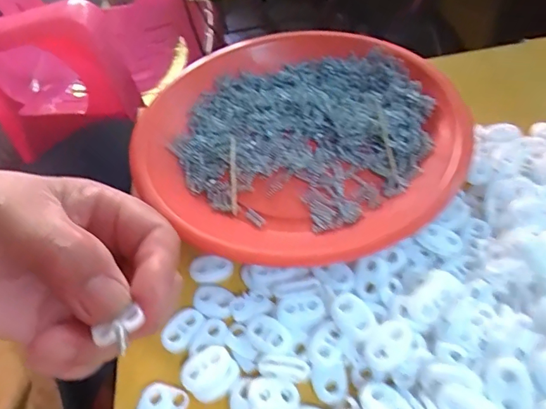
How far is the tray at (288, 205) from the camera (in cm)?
27.3
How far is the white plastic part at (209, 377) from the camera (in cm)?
19.0
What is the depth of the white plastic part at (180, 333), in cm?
20.8
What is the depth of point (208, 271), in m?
0.222
